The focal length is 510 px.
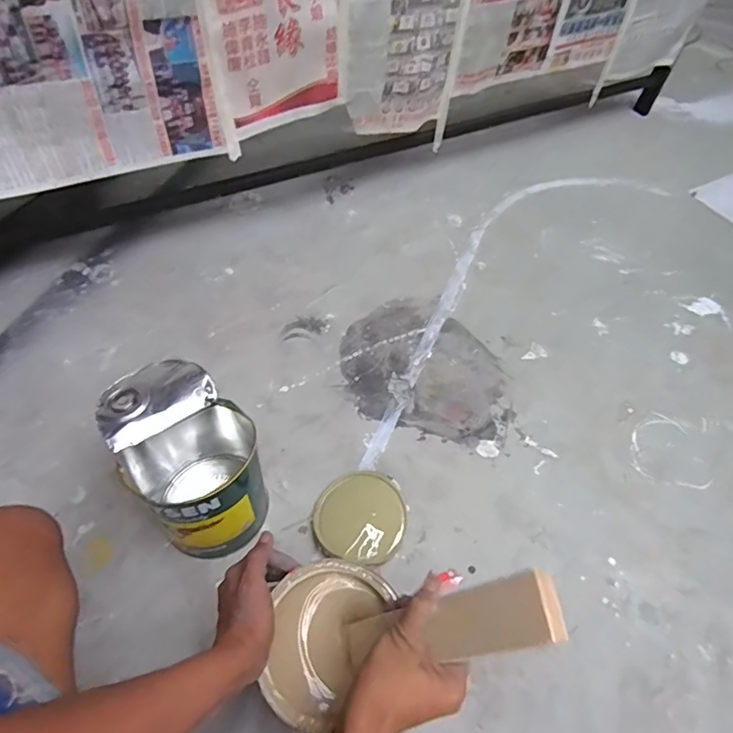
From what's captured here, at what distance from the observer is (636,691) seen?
71.0 centimetres

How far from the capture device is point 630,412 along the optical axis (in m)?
0.97

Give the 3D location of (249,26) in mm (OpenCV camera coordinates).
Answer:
(-205, -596, 888)

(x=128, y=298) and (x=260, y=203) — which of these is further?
(x=260, y=203)

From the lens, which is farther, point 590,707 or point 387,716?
point 590,707

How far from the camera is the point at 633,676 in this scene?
2.369ft

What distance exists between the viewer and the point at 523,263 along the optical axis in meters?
1.20

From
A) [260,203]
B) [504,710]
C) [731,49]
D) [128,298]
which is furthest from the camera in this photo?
[731,49]

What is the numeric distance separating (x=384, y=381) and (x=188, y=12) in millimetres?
704

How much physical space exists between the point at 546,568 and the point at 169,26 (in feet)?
3.47

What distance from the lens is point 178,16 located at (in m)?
0.82

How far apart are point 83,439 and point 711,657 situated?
40.52 inches

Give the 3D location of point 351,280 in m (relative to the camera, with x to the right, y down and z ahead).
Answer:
(-0.033, -0.193, 1.136)

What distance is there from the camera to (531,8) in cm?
114.3

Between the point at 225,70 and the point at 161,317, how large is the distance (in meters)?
0.48

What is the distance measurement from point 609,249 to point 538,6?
0.58 metres

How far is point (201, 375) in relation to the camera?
2.353ft

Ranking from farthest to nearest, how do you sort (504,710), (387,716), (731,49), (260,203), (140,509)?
(731,49), (260,203), (140,509), (504,710), (387,716)

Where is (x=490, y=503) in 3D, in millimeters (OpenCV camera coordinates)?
(208, 229, 851)

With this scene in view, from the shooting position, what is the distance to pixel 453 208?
130.8 cm

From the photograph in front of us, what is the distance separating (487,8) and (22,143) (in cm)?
95.6

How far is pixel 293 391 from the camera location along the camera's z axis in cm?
95.6

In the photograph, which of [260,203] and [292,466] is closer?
[292,466]
